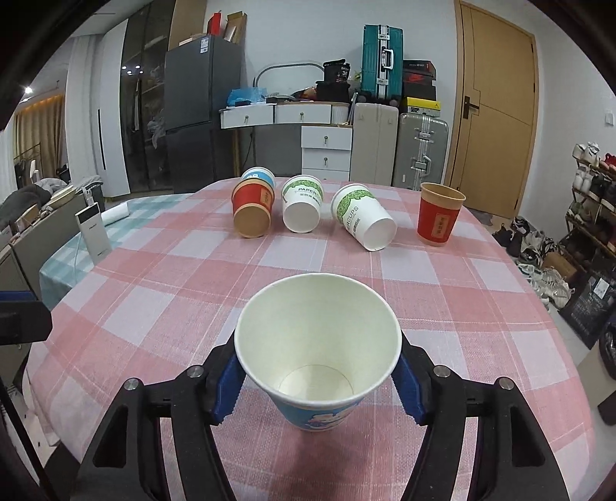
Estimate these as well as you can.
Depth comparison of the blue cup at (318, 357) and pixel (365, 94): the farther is pixel (365, 94).
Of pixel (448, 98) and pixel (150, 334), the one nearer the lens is pixel (150, 334).
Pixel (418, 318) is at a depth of 20.7 cm.
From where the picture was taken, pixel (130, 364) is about 14.6 cm away.
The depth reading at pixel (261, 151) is 208.1 cm.
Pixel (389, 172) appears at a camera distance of 156.7 cm.
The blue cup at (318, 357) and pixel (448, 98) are 250.7 cm apart.
